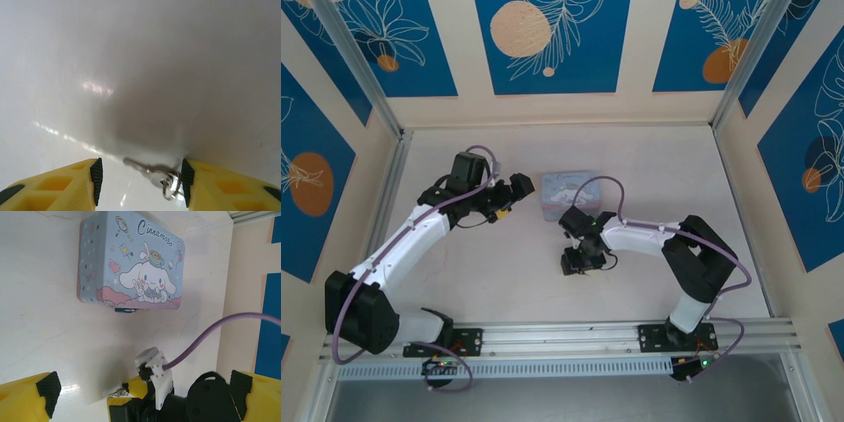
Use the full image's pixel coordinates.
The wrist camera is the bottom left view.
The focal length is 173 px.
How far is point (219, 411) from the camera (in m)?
0.17
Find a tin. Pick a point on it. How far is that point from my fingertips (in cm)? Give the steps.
Where the fingertips would meet: at (143, 379), depth ~ 9.3 cm
Tin: at (131, 263), depth ~ 23.5 cm
Forward = object depth - fingertip depth = 23.5 - 9.3 = 14.2 cm
Right of the fingertips ~ -1.4 cm
Down from the fingertips ~ -10.5 cm
Straight-line distance = sqrt(forward**2 + right**2 + down**2) = sqrt(14.2**2 + (-1.4)**2 + (-10.5)**2) = 17.7 cm
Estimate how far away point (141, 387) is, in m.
0.32
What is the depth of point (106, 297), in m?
0.21
